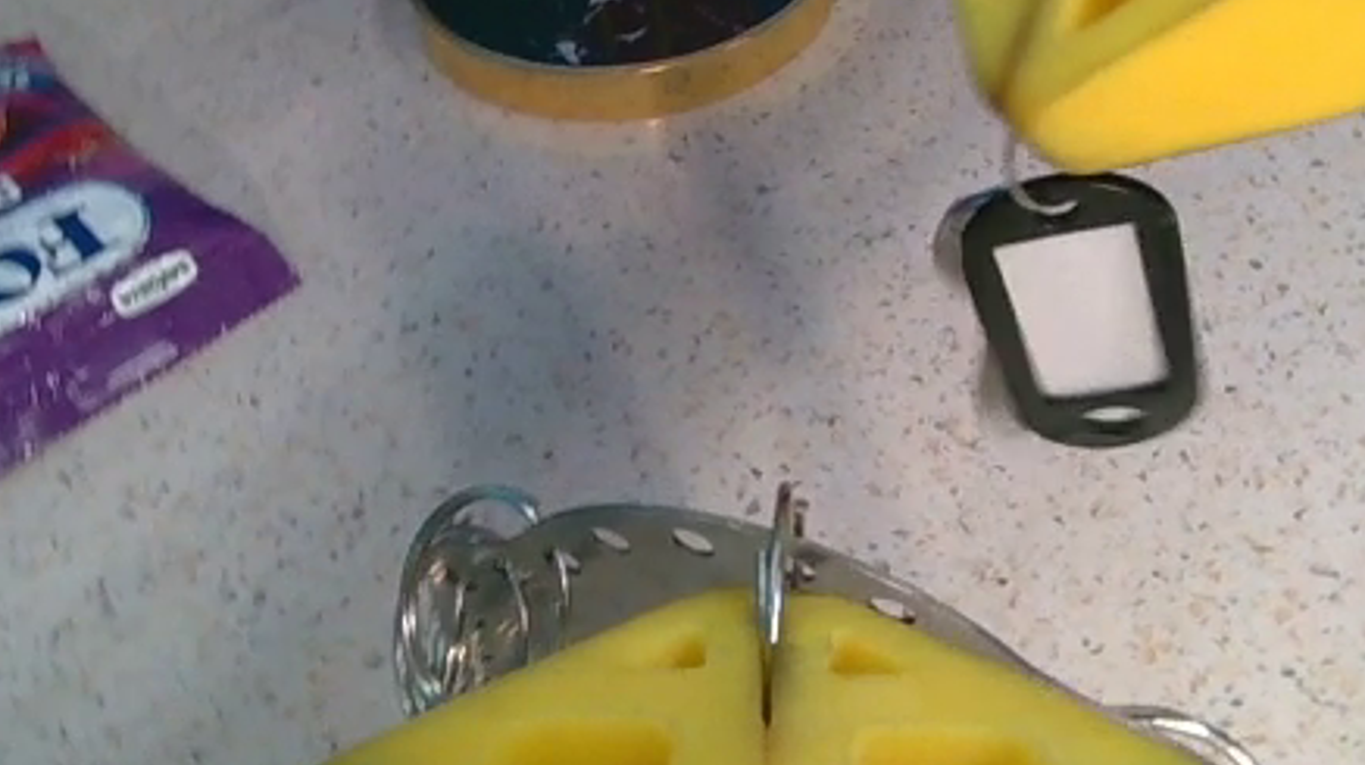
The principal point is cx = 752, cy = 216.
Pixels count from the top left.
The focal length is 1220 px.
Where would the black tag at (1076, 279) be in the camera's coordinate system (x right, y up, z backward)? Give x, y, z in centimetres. 3.1, -0.6, -11.7
